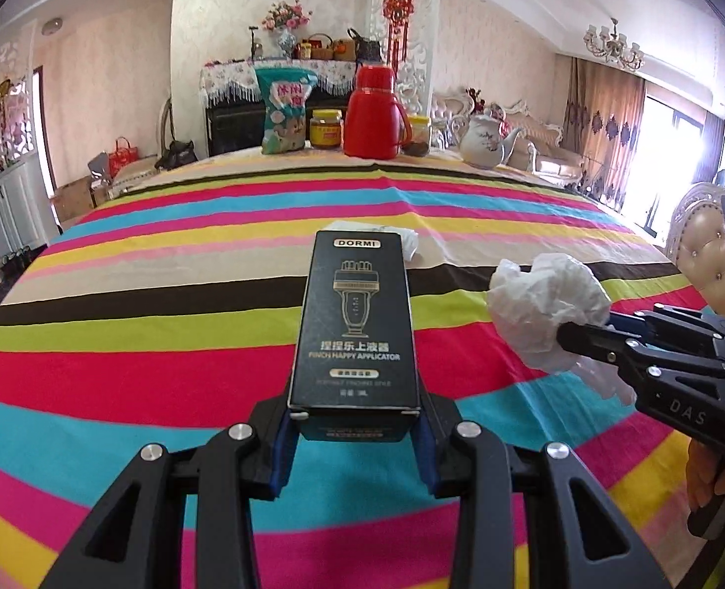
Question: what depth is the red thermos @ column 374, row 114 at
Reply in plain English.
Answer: Looks like 60.4 cm.

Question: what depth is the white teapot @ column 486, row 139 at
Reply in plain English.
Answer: Looks like 66.0 cm.

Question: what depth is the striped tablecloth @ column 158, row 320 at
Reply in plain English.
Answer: Looks like 21.8 cm.

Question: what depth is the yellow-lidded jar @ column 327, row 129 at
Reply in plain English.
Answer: Looks like 68.4 cm.

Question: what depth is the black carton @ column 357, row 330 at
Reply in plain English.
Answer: Looks like 10.1 cm.

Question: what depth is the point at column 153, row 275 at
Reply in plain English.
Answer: Looks like 26.7 cm.

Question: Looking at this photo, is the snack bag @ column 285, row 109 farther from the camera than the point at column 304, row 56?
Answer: no

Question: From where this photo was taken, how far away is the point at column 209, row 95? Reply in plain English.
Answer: Its depth is about 161.0 cm.

